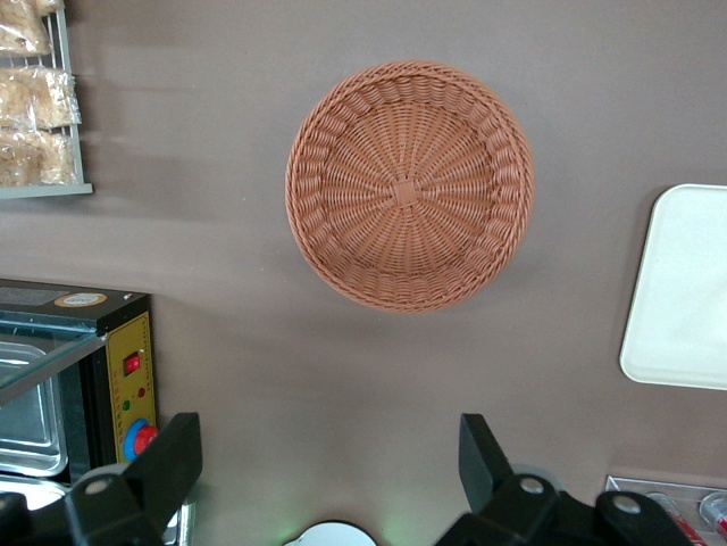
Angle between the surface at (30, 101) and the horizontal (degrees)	18
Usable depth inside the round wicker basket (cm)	4.6
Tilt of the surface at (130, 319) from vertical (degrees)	0
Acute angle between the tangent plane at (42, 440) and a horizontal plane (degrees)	6
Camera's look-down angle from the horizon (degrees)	75
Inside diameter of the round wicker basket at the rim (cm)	27.3
